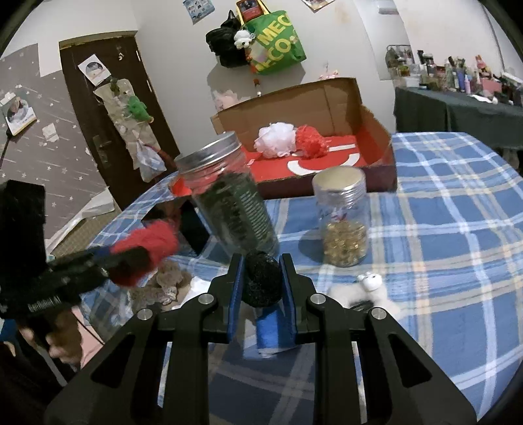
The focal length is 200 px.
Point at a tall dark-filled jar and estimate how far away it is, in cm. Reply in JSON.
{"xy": [218, 176], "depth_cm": 14.7}
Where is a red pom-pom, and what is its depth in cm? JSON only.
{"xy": [311, 142], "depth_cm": 34.6}
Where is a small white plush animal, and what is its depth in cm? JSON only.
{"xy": [244, 37], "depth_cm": 83.6}
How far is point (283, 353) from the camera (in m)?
0.115
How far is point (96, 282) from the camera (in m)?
0.099
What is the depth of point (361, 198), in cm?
13.1
